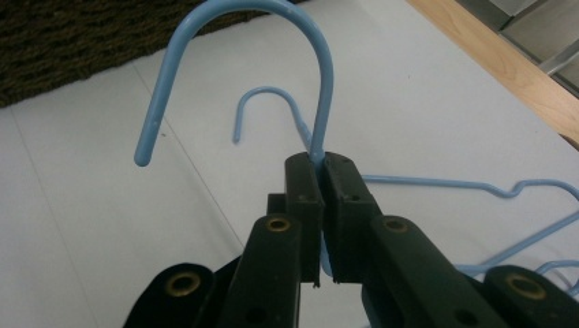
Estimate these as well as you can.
Work out how far the spot at pixel (527, 19) is from the camera's viewpoint. A rough figure will do.
Answer:
1458 mm.
Work out how far the spot at pixel (377, 146) is from the camera's viewpoint. A rough figure will do.
Answer:
246 mm.
Work out how far the spot at pixel (89, 264) is from the camera's viewpoint. A rough figure will do.
Answer:
181 mm.
Work out how far the spot at pixel (343, 17) is from the camera's viewpoint. A rough figure will do.
Answer:
313 mm.
Work out how far the spot at pixel (161, 37) is from the camera's viewpoint. A rough figure will do.
Answer:
251 mm.
